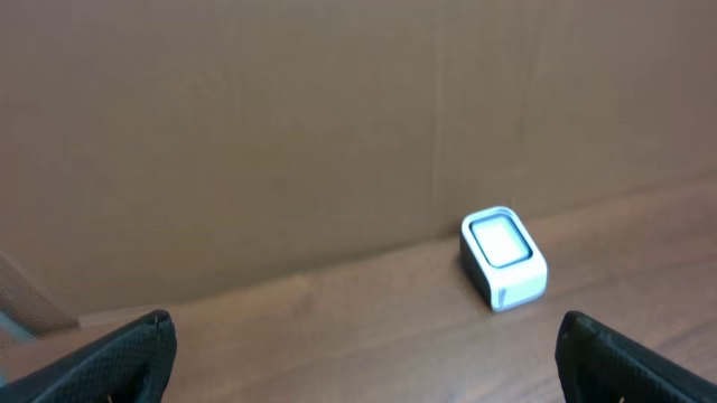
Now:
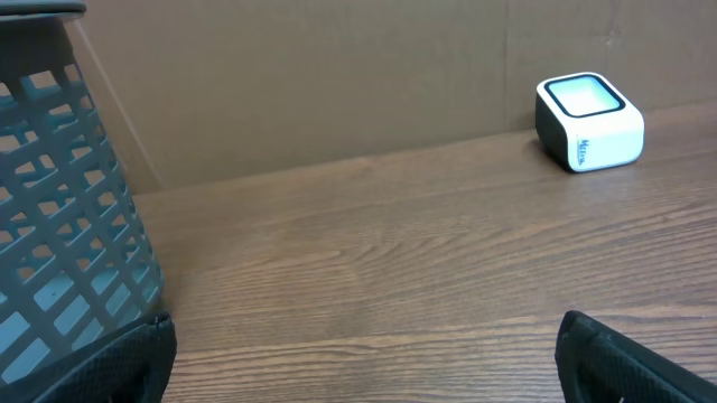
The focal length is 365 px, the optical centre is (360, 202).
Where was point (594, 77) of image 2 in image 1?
[507, 217]
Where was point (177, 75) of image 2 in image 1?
[78, 217]
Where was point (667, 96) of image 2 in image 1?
[557, 203]
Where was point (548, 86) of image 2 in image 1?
[471, 227]
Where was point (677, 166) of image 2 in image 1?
[570, 301]
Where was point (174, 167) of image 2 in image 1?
[83, 298]
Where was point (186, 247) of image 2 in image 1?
out of view
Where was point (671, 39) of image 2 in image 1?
[561, 165]
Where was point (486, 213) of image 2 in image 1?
[430, 372]
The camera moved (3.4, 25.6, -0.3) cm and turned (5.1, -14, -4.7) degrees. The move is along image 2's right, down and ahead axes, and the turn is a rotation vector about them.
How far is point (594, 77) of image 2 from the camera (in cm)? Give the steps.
Match in image 1: (507, 217)
Lens distortion: small
With the camera's turn undone = (507, 217) rotated by (-5.1, 14, 4.7) degrees = (623, 272)
Parallax in y = 272 - 77 = 195 px
Pixels from centre = 272 - 202 = 70 px
Depth = (focal length * move down - pixels from centre * move ahead) / parallax = (365 * 25.6 - 70 * (-0.3)) / 195 = (9344 - (-21)) / 195 = 9365 / 195 = 48.0 cm
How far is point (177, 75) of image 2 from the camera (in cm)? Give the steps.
Match in image 1: (78, 217)
Lens distortion: small
With the camera's turn undone = (78, 217) rotated by (-5.1, 14, 4.7) degrees = (197, 229)
Parallax in y = 229 - 75 = 154 px
Pixels from centre = 229 - 202 = 27 px
Depth = (focal length * move down - pixels from centre * move ahead) / parallax = (365 * 25.6 - 27 * (-0.3)) / 154 = (9344 - (-8.1)) / 154 = 9352.1 / 154 = 60.7 cm
